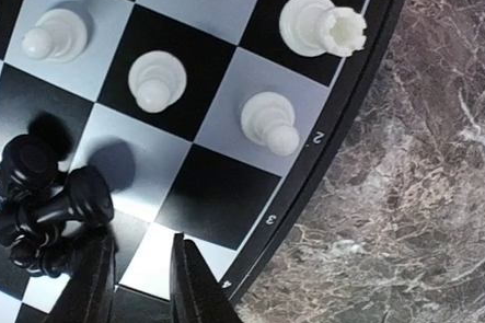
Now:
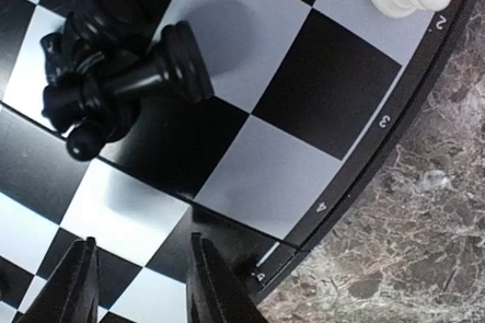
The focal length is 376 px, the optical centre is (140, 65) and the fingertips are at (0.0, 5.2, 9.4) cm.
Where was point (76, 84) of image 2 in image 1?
[13, 212]
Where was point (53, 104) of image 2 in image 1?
out of view
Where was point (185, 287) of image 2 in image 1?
out of view
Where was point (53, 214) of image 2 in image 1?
[16, 292]
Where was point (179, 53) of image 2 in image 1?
[77, 194]
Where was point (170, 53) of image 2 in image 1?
[71, 194]
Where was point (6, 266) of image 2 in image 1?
out of view
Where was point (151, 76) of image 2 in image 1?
[62, 210]
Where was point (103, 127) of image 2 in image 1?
[34, 245]
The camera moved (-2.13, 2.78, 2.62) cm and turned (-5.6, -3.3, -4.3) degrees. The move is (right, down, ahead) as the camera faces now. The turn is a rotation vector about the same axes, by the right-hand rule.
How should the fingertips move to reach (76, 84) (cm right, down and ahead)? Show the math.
Same point in image 1: (13, 212)
Lens distortion: too large to triangulate
Estimated depth: about 8.6 cm
Right of the camera = (x - centre x) * depth / focal length = (76 - 140) * 8.6 / 376 = -1.5 cm
Down from the camera = (y - centre y) * depth / focal length = (84 - 65) * 8.6 / 376 = 0.4 cm
From the fingertips = (right, down, depth) - fingertips = (-1.5, 0.4, 8.6) - (0.0, 5.2, 9.4) = (-1.5, -4.8, -0.8) cm
Between the fingers? no
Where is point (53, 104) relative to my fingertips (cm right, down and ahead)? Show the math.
Same point in image 1: out of view, so can't triangulate
Estimated depth: about 8.6 cm
Right of the camera = (x - centre x) * depth / focal length = (53 - 140) * 8.6 / 376 = -2.0 cm
Down from the camera = (y - centre y) * depth / focal length = (104 - 65) * 8.6 / 376 = 0.9 cm
From the fingertips = (right, down, depth) - fingertips = (-2.0, 0.9, 8.6) - (0.0, 5.2, 9.4) = (-2.0, -4.3, -0.8) cm
Between the fingers? no
